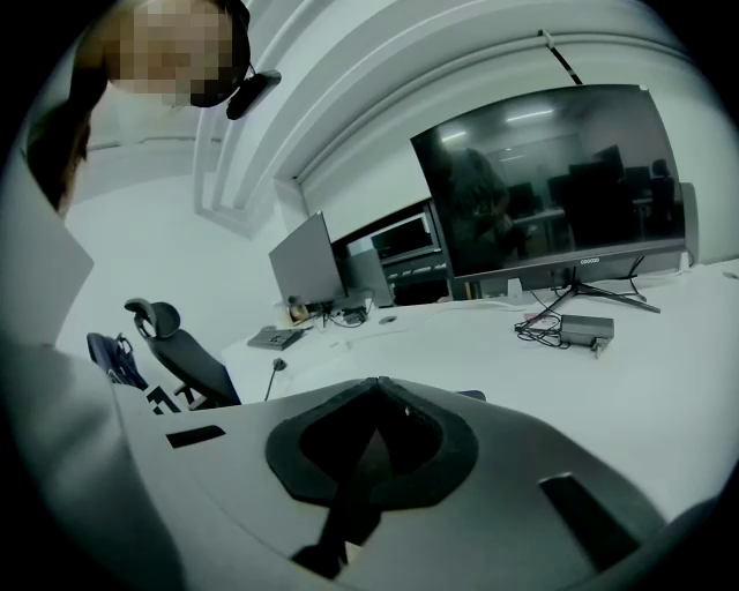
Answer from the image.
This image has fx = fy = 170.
| direct distance the spot at pixel 323,195–the spot at pixel 465,386 (centimeters) | 126.4 |
| the spot at pixel 484,282 range from camera (centimeters) | 46.5 |
| straight-line distance the spot at pixel 522,403 to the spot at pixel 312,264 (centimeters) | 79.1 |
| nearer of the spot at pixel 465,386 and the spot at pixel 522,403 | spot at pixel 522,403 |
